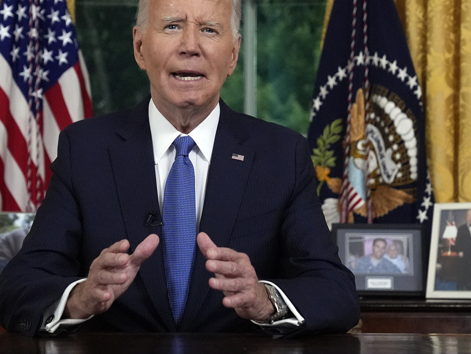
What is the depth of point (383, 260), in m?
2.949
